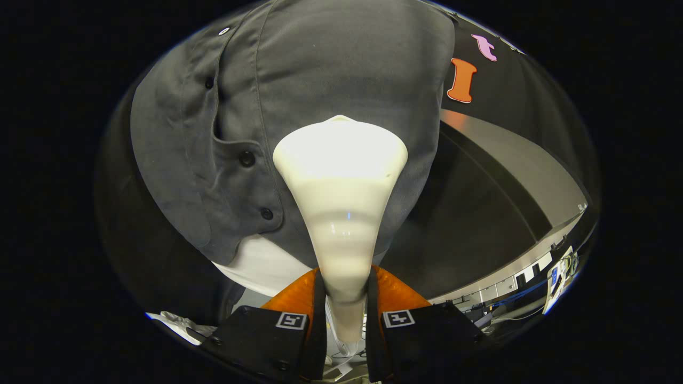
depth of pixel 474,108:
0.66 meters
